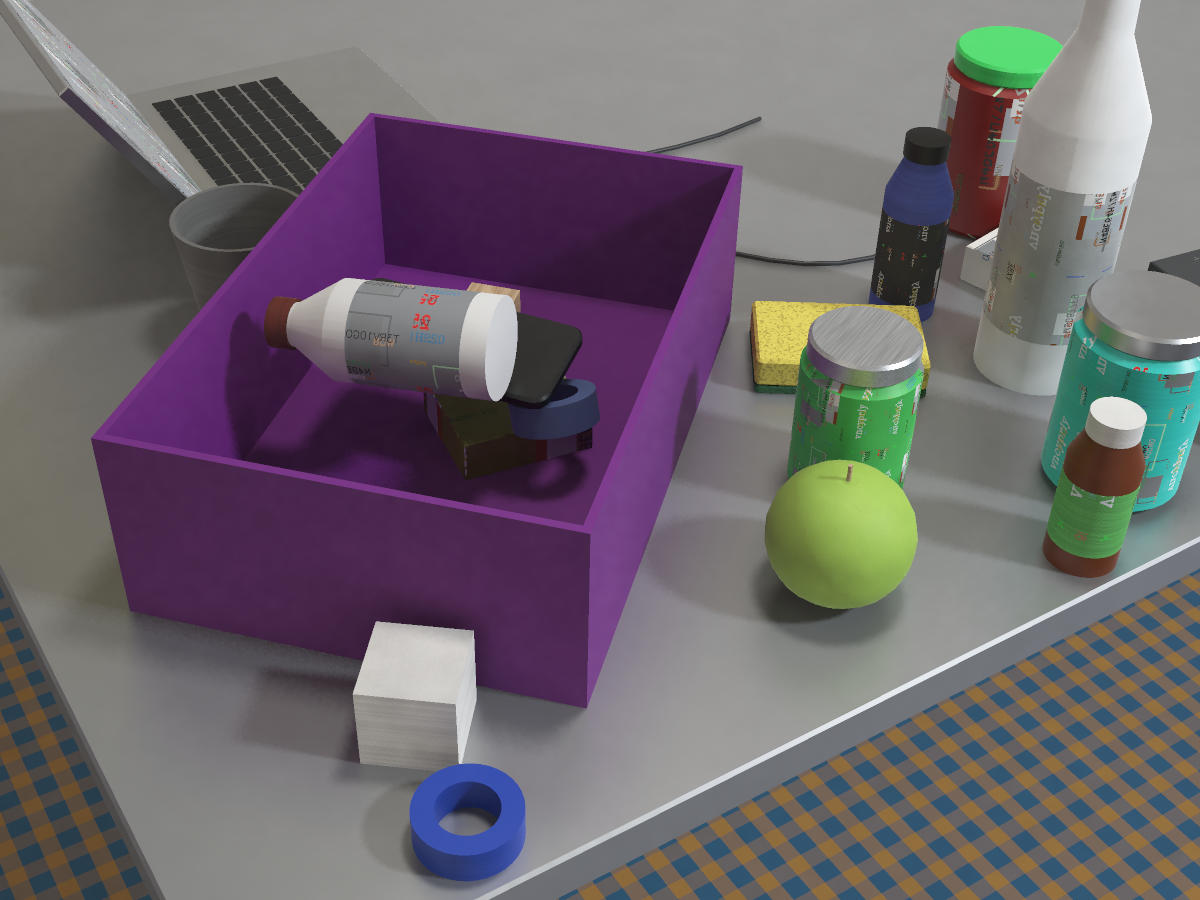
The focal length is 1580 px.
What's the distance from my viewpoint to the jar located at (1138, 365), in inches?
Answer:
34.7 inches
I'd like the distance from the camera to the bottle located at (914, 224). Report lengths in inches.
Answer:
41.6 inches
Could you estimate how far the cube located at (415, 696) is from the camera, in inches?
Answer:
29.7 inches
